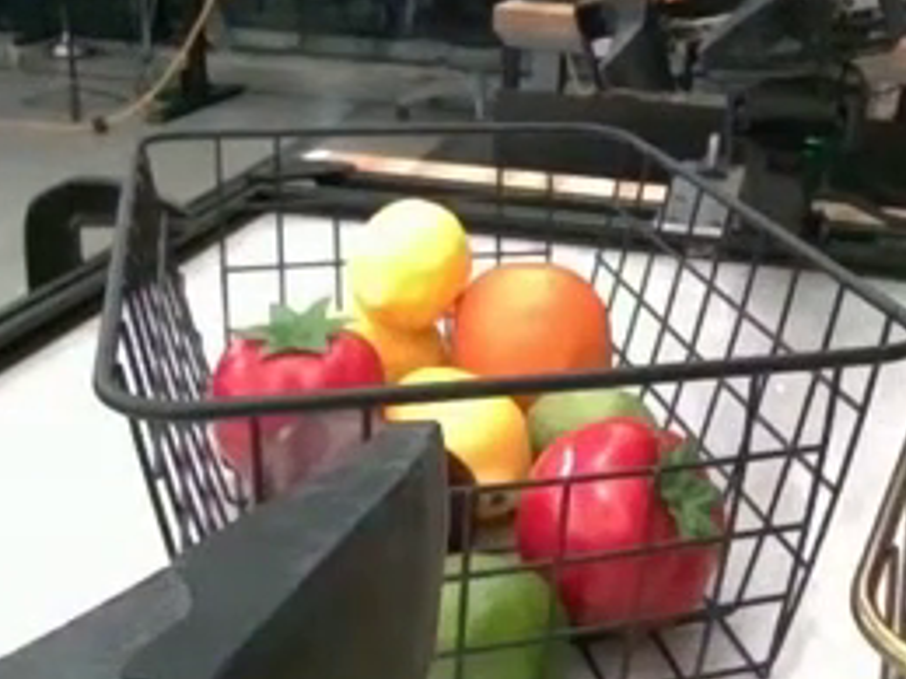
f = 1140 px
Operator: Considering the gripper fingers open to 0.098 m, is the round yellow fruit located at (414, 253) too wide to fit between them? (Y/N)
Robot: N
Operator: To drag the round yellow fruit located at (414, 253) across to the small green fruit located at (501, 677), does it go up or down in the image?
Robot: down
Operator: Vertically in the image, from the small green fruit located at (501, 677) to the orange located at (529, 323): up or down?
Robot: up
